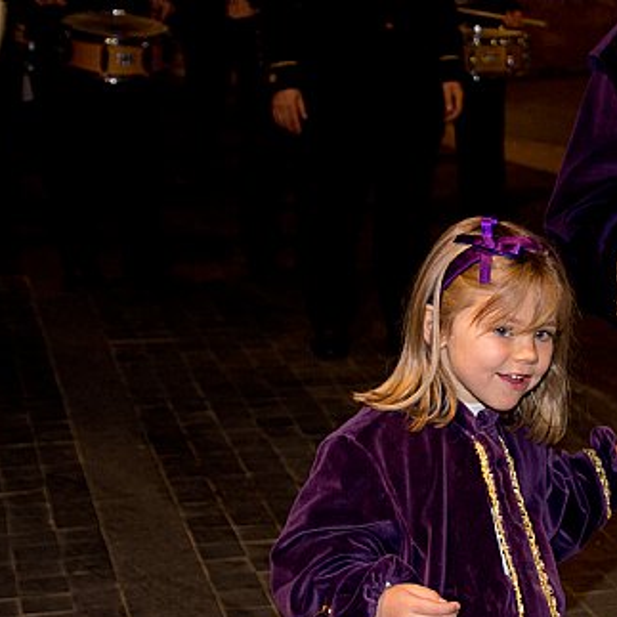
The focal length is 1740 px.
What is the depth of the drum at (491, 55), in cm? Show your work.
Endpoints: (463, 51), (528, 51)
Real span ≈ 34.0 cm
Span in pixels = 528 - 463 = 65 px
Distance = focal length · real span / span in pixels = 1740 · 34.0 / 65 = 910.2 cm
